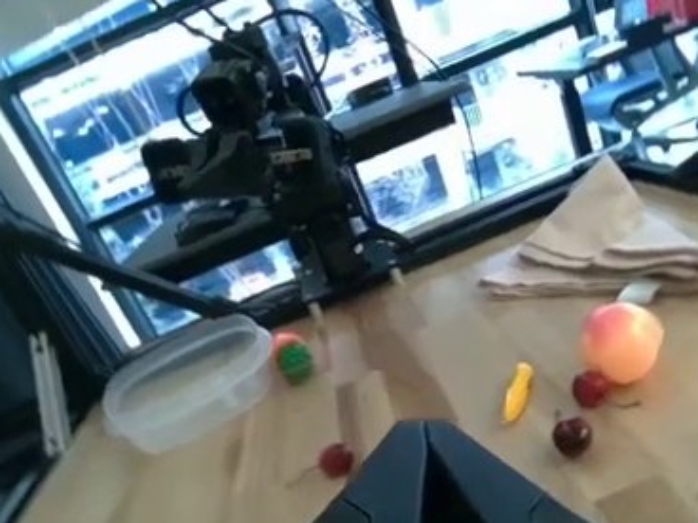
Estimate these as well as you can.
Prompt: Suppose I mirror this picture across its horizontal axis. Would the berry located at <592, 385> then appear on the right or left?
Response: Right

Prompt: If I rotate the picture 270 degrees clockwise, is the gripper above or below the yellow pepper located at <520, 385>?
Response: Below

